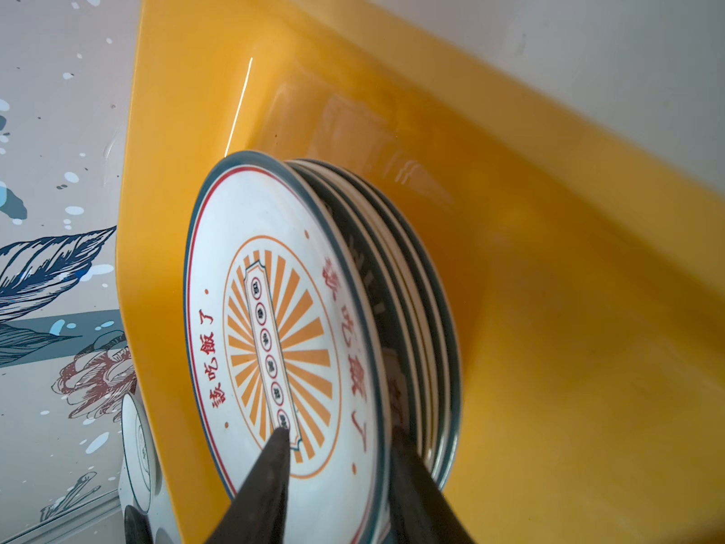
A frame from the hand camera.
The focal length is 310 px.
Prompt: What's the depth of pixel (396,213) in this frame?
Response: 11.6cm

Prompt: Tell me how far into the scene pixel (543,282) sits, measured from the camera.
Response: 11.0cm

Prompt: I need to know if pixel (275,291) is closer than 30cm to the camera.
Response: Yes

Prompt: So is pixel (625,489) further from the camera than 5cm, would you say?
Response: Yes

